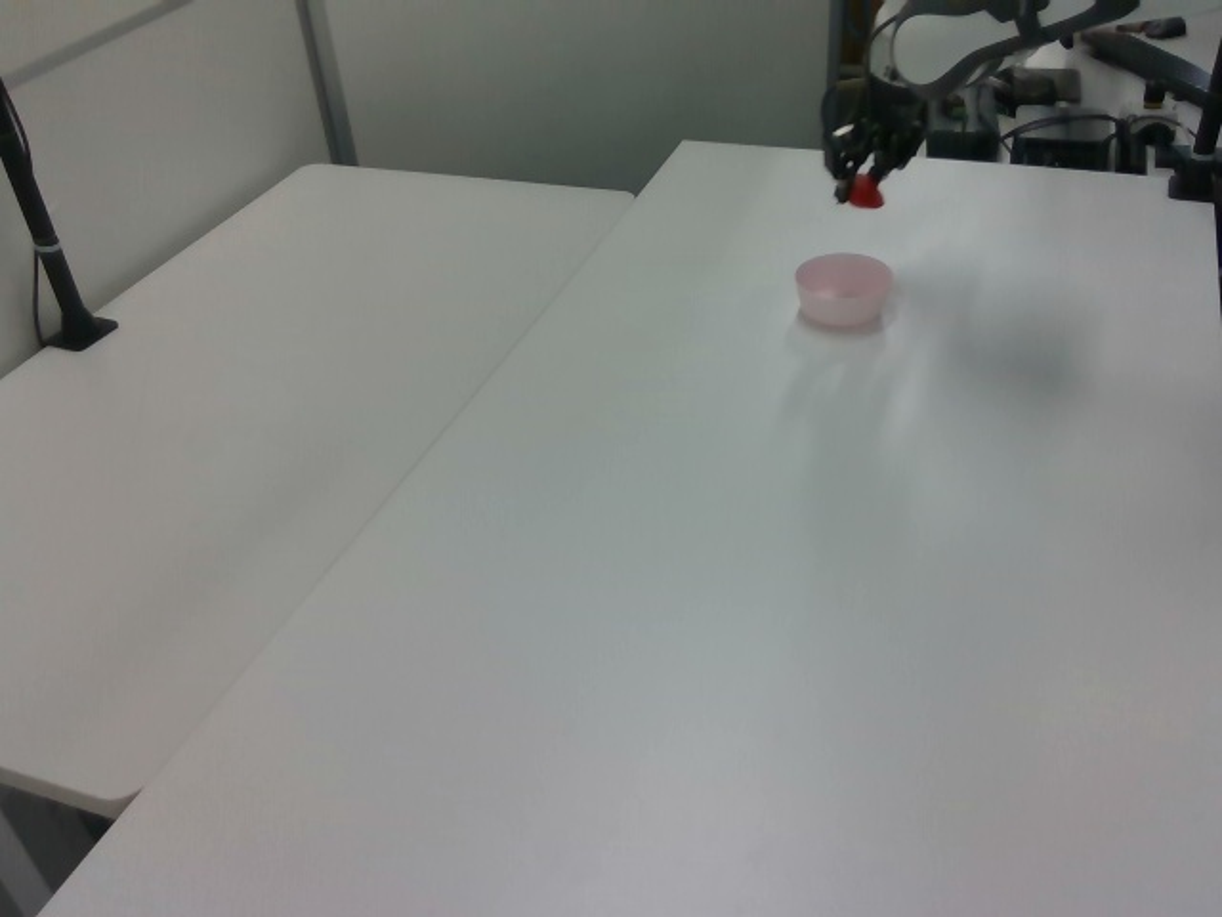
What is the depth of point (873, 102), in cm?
133.3
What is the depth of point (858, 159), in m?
1.397
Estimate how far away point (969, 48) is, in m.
1.116
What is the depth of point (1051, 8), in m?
1.050
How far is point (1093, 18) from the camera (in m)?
1.033
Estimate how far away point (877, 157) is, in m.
1.438
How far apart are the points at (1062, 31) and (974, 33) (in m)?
0.083
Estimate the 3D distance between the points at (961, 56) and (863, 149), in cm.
26.7
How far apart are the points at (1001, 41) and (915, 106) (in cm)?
23.9
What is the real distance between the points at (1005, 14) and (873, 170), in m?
0.376
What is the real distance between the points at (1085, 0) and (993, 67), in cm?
14.9
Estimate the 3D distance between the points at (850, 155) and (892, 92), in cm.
11.0
